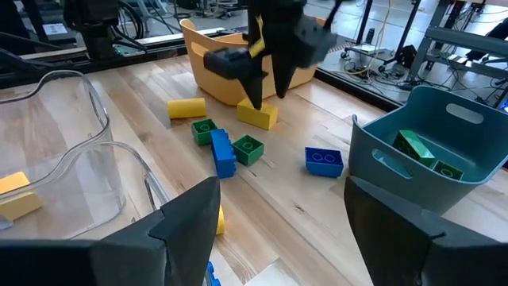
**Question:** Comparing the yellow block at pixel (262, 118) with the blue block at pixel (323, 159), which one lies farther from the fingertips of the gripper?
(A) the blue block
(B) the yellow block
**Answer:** (B)

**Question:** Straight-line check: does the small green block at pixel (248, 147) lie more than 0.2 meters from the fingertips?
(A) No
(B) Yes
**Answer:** (B)

